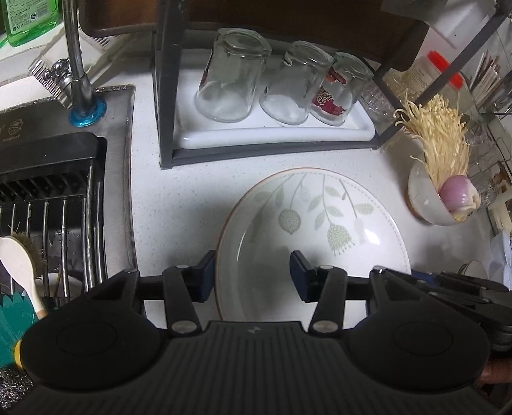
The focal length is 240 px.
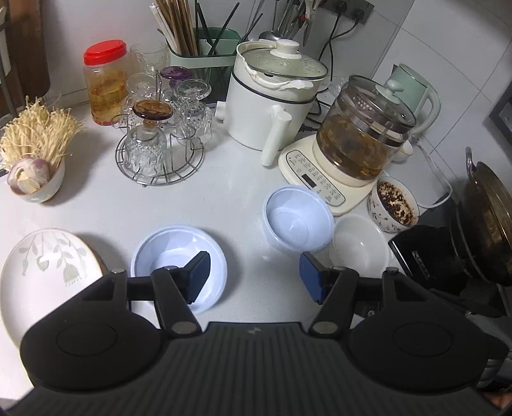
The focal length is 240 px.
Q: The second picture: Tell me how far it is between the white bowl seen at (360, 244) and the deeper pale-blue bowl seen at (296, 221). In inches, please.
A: About 5.1in
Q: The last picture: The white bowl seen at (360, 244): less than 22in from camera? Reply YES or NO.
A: YES
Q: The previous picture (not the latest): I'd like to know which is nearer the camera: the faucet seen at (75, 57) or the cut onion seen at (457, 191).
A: The faucet
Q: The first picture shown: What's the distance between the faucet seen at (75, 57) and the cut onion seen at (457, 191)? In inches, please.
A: About 16.2in
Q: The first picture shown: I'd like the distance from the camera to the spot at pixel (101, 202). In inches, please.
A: About 6.7in
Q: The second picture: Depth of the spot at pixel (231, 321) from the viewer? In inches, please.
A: About 11.3in
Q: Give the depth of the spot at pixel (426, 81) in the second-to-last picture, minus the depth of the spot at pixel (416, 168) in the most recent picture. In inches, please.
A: -12.9in
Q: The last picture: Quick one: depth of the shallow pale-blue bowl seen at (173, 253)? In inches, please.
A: About 12.7in
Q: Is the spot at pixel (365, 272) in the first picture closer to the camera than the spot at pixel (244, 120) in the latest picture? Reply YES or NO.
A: YES
